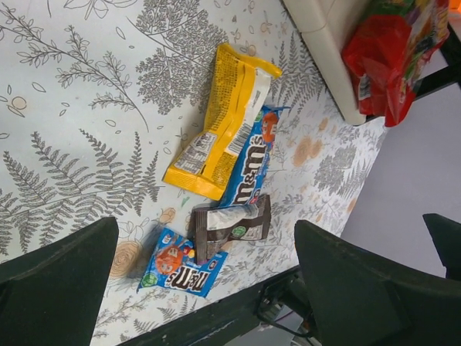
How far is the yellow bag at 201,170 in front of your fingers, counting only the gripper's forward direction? Approximately 4.3 inches
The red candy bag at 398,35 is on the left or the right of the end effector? Right
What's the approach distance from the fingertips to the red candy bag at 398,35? Approximately 9.2 inches
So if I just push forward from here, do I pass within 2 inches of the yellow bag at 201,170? No
